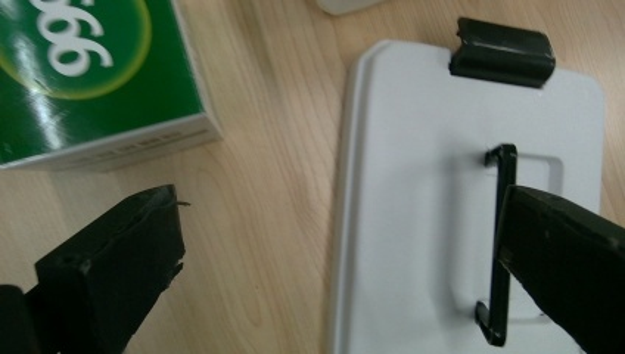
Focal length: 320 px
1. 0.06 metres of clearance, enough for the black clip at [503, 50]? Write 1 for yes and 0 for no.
1
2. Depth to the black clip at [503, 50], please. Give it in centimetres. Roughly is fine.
19 centimetres
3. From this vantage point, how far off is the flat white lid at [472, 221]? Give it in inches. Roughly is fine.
8 inches
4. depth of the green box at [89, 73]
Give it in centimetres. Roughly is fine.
12 centimetres
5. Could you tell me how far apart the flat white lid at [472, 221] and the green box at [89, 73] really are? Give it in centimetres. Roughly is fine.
21 centimetres
